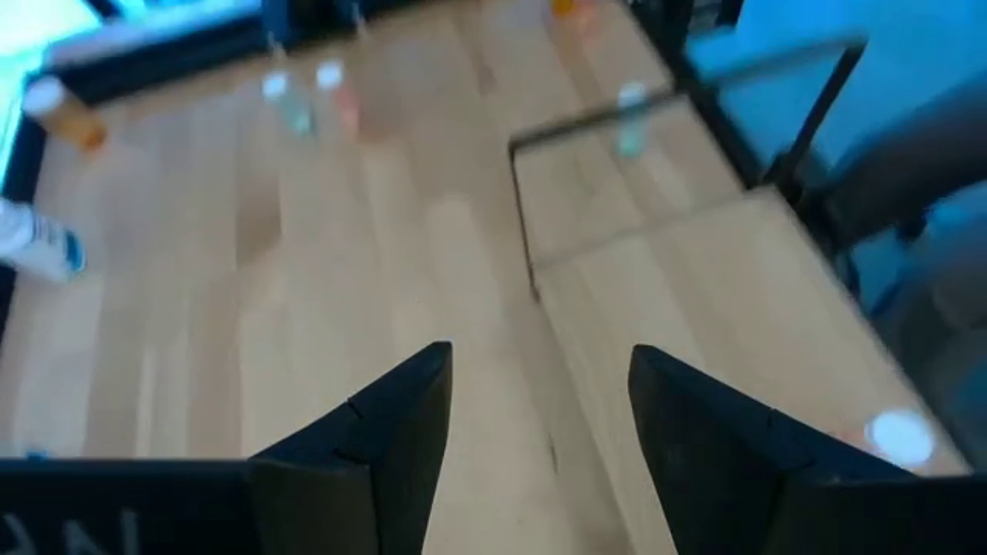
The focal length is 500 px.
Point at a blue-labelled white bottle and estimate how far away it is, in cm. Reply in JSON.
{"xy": [42, 253], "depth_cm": 47.3}
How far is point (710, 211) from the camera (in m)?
0.39
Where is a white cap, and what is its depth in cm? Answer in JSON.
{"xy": [899, 432], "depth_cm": 24.5}
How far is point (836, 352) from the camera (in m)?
0.33
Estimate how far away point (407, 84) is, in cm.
56.6
